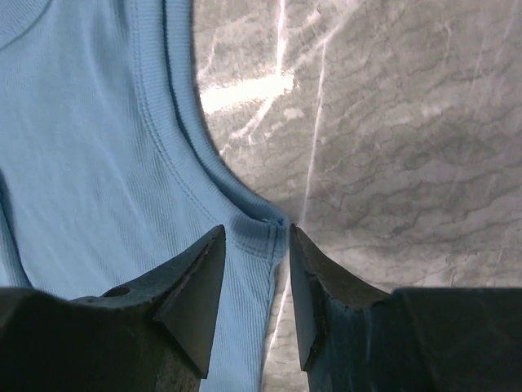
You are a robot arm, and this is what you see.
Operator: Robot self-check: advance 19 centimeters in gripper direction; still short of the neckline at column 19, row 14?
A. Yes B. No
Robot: B.
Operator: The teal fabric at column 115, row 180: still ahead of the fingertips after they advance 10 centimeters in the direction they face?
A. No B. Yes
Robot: A.
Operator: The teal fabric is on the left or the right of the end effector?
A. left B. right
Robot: A.
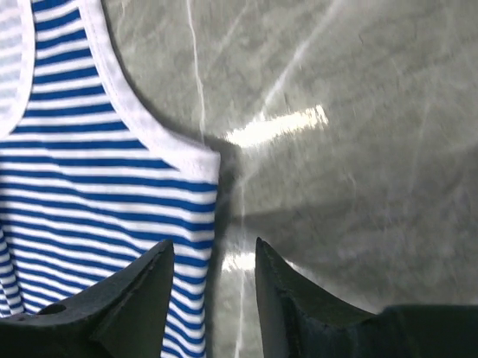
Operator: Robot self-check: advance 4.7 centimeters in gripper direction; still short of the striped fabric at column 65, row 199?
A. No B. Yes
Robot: B.
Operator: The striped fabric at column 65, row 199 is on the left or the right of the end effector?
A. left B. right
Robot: A.
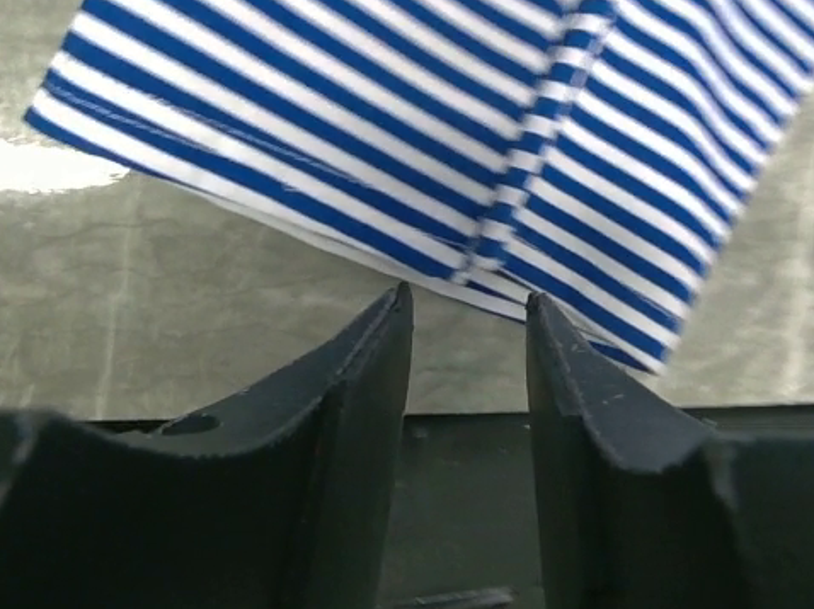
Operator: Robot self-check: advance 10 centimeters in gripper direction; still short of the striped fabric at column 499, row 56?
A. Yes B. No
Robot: B.
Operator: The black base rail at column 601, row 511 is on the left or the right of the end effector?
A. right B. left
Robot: A.
